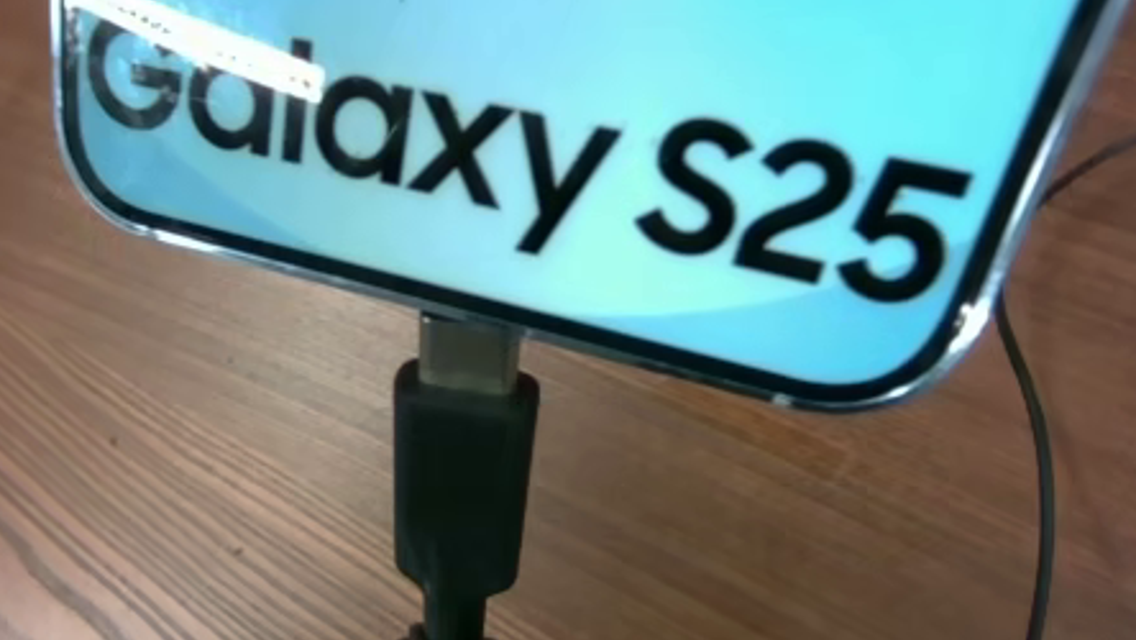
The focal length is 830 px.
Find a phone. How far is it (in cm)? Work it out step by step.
Location: (666, 139)
Edge pixels: (67, 161), (1052, 161)
Apparent span = 1052 - 67 = 985 px
Real span ≈ 7.2 cm
Distance = focal length · real span / apparent span = 830 · 7.2 / 985 = 6.1 cm
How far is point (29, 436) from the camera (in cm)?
49.2
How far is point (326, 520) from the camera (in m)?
0.43
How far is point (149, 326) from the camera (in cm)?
48.9
